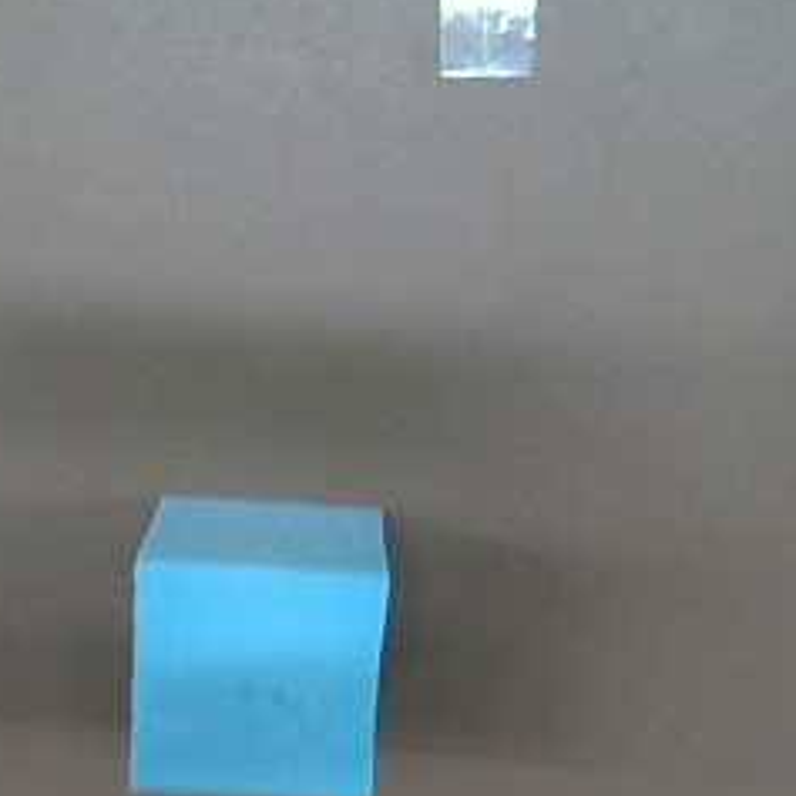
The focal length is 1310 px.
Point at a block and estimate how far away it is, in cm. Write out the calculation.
Position in the image: (256, 656)
Edges: (132, 643), (384, 657)
Apparent span = √((384 − 132)² + (657 − 643)²) = 252 px
Real span ≈ 5.8 cm
Depth = focal length × real span ÷ apparent span = 1310 × 5.8 ÷ 252 = 30.2 cm
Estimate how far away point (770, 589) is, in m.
0.358
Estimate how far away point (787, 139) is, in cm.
32.6
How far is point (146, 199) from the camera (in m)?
0.334
